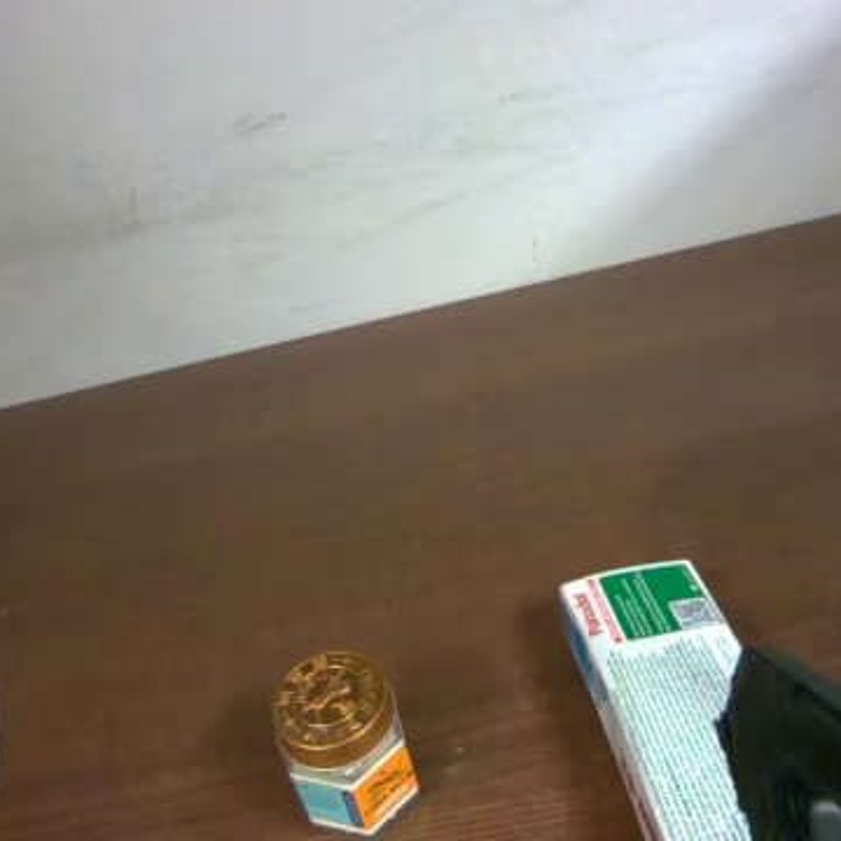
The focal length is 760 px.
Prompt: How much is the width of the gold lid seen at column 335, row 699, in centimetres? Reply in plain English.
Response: The gold lid seen at column 335, row 699 measures 3.9 centimetres across.

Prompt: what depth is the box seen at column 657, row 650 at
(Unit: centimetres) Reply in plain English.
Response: Relative to the camera, the box seen at column 657, row 650 sits at a depth of 25.8 centimetres.

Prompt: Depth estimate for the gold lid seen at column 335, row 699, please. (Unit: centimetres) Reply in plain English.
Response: The distance between the lens and the gold lid seen at column 335, row 699 is 24.1 centimetres.

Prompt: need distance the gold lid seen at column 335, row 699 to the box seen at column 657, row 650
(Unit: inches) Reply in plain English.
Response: The real-world distance between the gold lid seen at column 335, row 699 and the box seen at column 657, row 650 is approximately 4.4 inches.

